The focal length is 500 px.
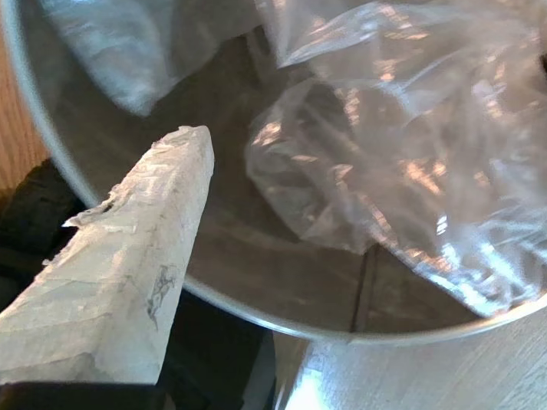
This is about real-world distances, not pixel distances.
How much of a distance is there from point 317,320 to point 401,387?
0.602 meters

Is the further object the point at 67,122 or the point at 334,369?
the point at 334,369

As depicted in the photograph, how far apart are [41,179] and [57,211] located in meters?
0.043

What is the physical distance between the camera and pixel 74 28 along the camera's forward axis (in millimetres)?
158

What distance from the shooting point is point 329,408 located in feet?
2.672

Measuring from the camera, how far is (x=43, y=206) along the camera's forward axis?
507mm

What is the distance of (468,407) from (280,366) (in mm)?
291

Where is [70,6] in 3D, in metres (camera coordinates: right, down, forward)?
(-0.057, -0.057, 0.151)

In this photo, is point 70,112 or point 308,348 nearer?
point 70,112

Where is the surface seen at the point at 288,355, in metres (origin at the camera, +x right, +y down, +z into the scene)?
(0.026, 0.222, 0.749)

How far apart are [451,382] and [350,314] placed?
0.584m

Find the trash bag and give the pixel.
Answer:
(405, 155)

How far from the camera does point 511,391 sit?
675 millimetres

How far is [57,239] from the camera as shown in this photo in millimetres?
493

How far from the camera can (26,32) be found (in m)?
0.155

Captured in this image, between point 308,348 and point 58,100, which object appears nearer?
point 58,100

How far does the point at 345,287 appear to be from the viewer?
213mm

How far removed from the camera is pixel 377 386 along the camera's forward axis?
74.4 cm
